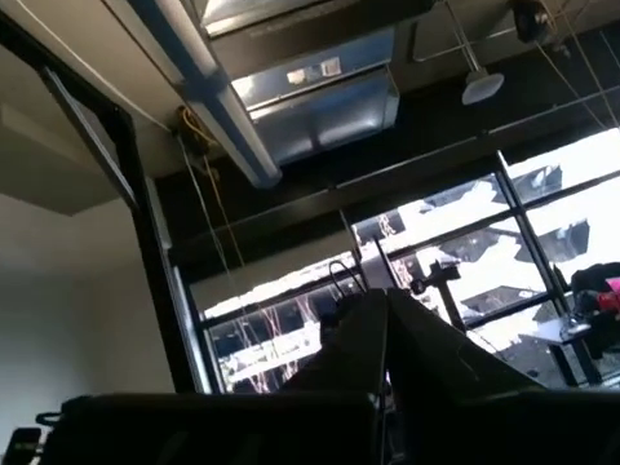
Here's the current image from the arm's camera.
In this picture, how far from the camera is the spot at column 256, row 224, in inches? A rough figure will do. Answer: Looks like 155 in.
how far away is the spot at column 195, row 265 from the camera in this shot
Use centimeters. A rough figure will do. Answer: The camera is 404 cm from the spot at column 195, row 265.
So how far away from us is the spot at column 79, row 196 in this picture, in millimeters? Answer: 3989 mm or so.
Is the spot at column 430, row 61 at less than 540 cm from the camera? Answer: Yes
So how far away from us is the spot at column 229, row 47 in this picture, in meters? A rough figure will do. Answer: Roughly 2.31 m from the viewpoint.
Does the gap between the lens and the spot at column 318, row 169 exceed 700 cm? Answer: No
